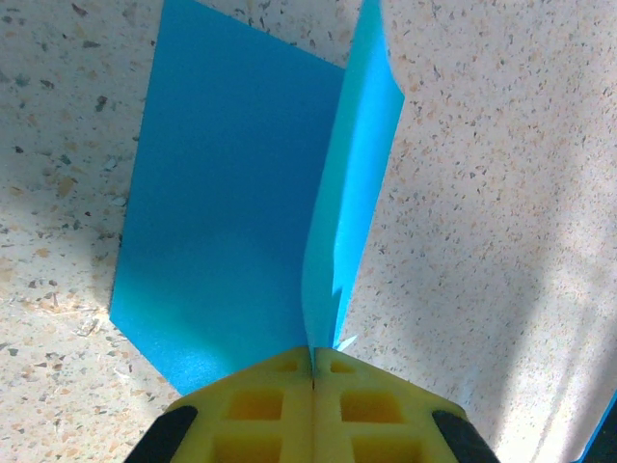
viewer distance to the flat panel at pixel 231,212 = 5.1in
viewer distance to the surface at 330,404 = 2.6in
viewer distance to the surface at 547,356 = 12.8in
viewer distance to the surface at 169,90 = 4.2in
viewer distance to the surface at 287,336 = 6.2in
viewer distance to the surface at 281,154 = 5.2in
